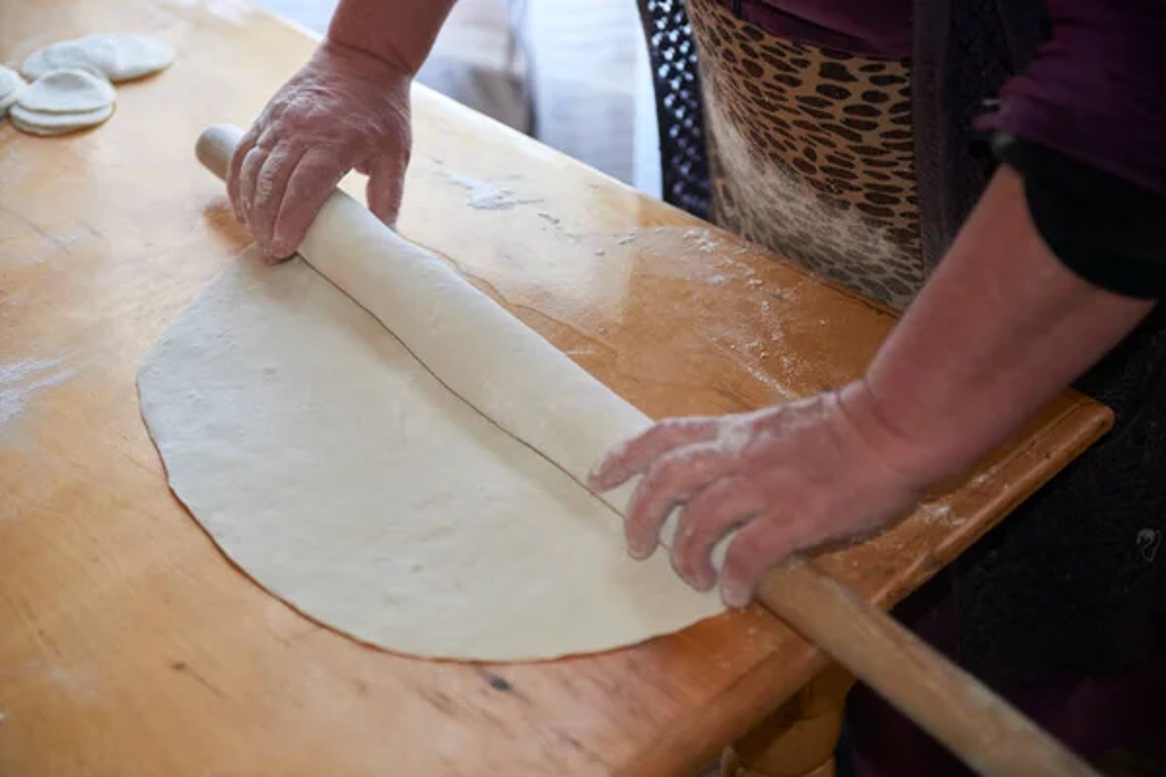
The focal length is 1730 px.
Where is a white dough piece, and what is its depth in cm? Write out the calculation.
Pixel: (383, 484)
Opposite edges: (158, 344), (640, 640)
Size in the image = sqrt((640 - 158)^2 + (640 - 344)^2) = 566 px
Physical size: about 36.0 cm
Depth = focal length * physical size / size in the image = 1730 * 36.0 / 566 = 110.0 cm
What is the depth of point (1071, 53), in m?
0.89
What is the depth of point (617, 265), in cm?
130.1
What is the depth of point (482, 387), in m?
1.15
